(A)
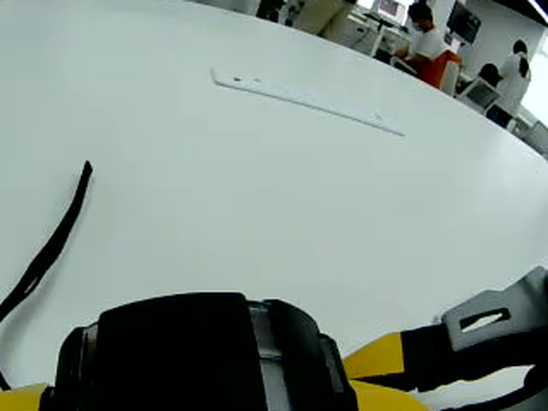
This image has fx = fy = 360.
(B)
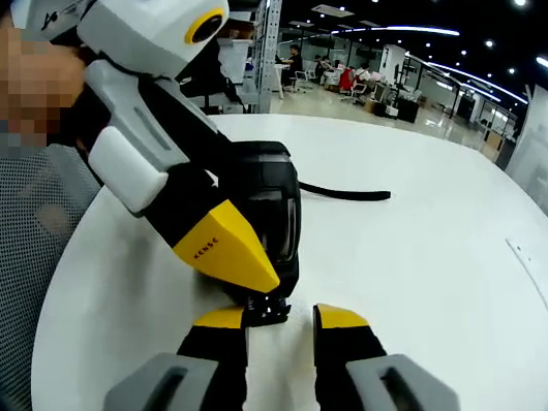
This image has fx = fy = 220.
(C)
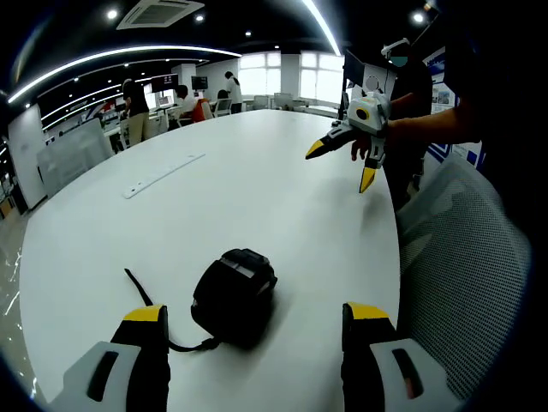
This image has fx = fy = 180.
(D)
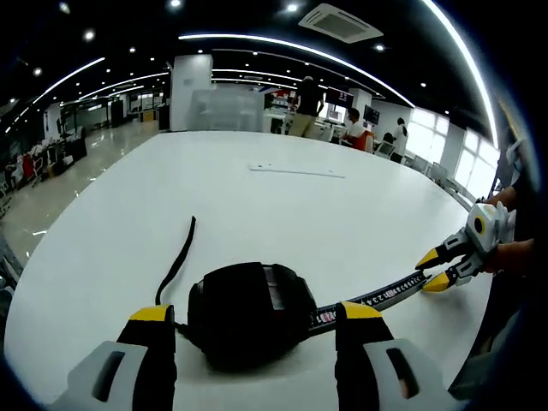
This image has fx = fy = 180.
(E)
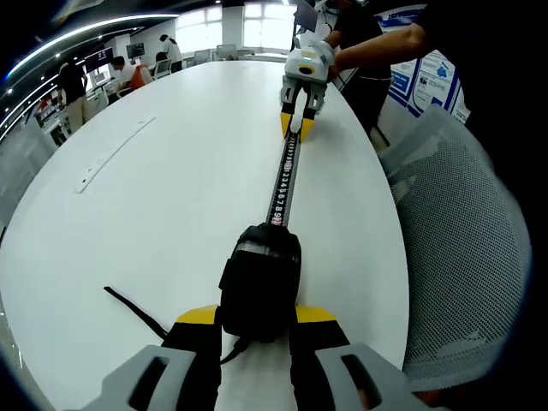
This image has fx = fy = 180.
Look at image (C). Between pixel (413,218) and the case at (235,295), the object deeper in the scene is pixel (413,218).
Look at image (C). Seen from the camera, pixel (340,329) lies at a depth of 6.5in.
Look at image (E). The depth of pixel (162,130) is 13.4in.
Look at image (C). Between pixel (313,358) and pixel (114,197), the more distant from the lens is pixel (114,197).
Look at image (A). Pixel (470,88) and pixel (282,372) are 160.0in apart.
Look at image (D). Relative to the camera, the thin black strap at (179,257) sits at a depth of 7.5in.
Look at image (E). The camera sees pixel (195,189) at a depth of 9.4in.
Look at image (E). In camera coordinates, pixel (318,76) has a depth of 9.2in.
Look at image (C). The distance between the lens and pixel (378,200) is 14.6in.
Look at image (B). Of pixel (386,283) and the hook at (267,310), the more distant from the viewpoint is pixel (386,283).
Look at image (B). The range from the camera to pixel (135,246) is 6.3in.
